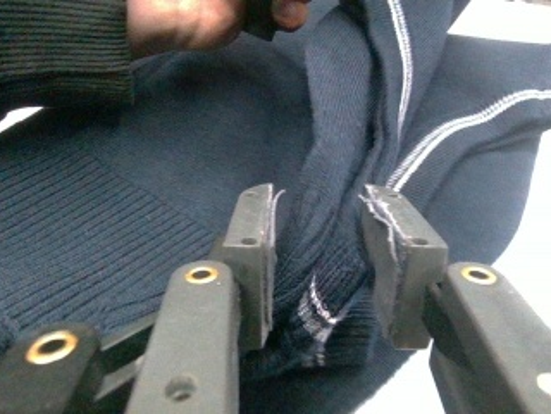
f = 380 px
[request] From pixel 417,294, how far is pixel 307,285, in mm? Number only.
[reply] 44
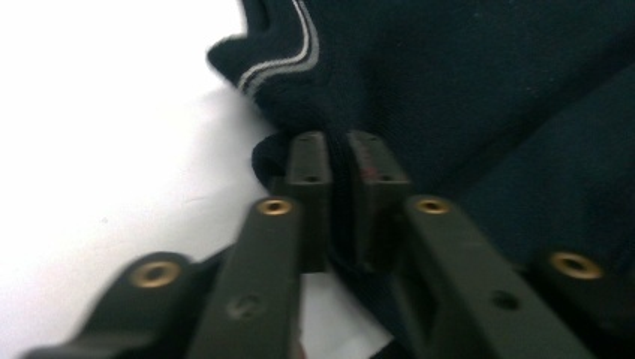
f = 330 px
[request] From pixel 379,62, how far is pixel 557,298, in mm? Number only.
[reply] 134
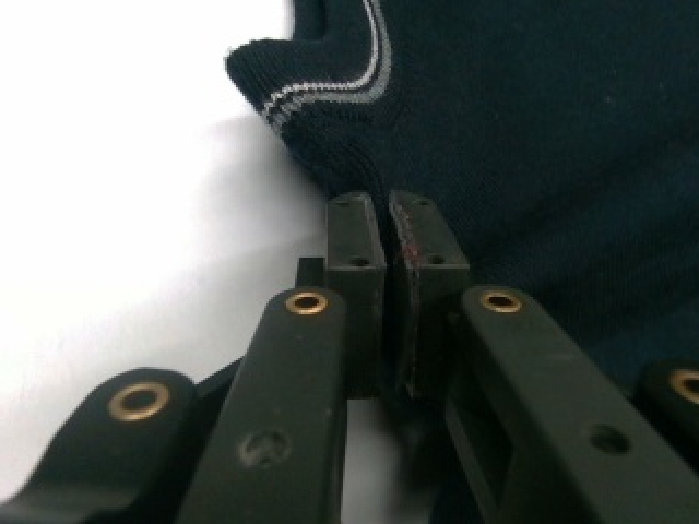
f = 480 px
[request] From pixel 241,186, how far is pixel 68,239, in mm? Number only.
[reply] 51
